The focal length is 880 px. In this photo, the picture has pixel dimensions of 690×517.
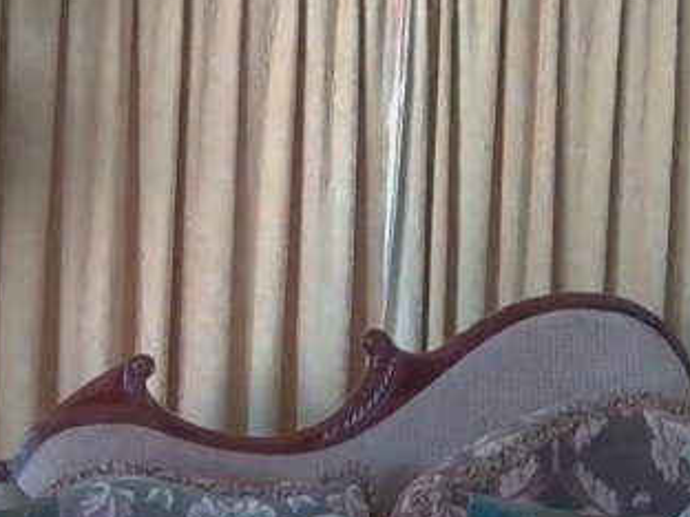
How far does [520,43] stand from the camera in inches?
110.58

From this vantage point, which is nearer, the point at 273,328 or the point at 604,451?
the point at 604,451

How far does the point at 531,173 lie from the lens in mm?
2797

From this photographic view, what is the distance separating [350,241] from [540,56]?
0.836 meters

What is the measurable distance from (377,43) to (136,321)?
3.595 feet

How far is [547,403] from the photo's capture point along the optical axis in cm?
207.5

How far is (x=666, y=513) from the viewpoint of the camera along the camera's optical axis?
186.4 centimetres

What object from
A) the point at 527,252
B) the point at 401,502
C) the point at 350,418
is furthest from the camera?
the point at 527,252

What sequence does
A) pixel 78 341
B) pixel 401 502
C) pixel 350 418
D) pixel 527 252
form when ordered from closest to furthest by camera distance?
pixel 401 502 < pixel 350 418 < pixel 78 341 < pixel 527 252

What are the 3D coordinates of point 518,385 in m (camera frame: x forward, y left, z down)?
(2.099, -0.400, 0.300)

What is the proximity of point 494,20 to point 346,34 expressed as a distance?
0.472 m

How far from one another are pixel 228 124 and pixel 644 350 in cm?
128.0

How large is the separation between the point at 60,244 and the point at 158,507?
41.85 inches

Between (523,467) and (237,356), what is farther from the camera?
(237,356)

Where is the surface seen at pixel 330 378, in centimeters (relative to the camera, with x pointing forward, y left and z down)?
(259.7, 4.6, 35.9)

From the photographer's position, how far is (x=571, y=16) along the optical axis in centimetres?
285.0

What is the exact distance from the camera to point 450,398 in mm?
2099

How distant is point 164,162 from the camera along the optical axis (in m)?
2.536

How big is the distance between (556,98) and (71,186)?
1503 millimetres

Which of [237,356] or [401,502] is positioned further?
[237,356]

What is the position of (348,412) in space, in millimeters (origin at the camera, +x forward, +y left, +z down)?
(2084, -5, 367)

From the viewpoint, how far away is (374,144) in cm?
266.0

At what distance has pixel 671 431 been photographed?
192.8 cm
